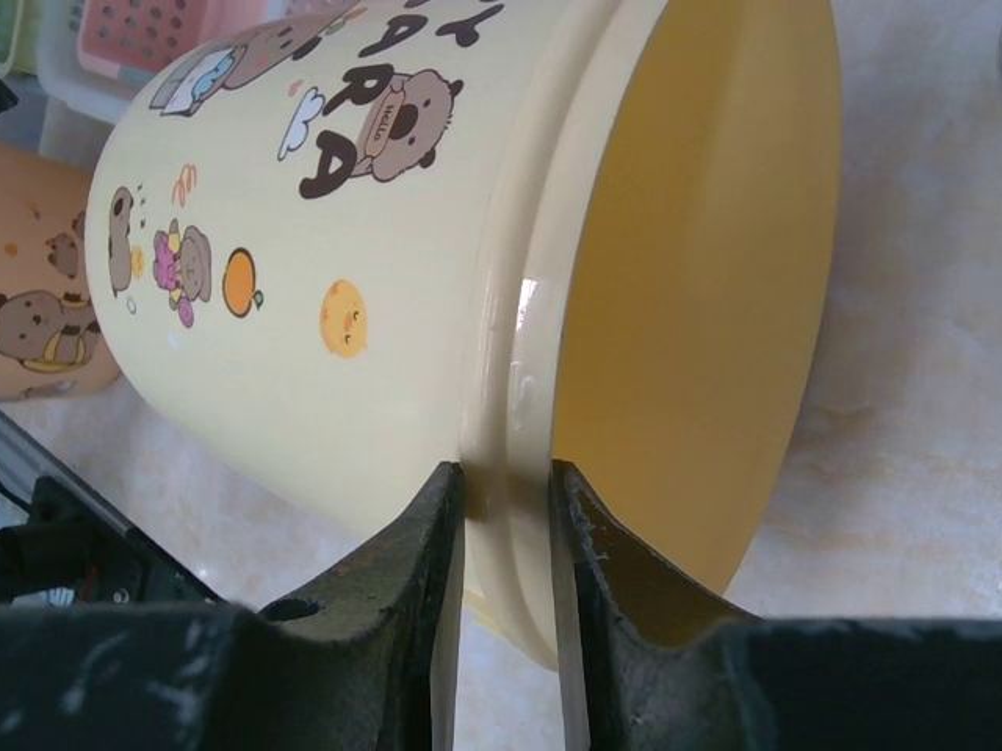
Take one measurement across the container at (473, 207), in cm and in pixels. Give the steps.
Real size: about 28.2 cm
Edges: (104, 332), (814, 332)
Apparent size = 814 - 104 = 710 px
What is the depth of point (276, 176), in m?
0.179
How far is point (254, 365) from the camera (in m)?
0.189
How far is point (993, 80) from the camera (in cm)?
28.7
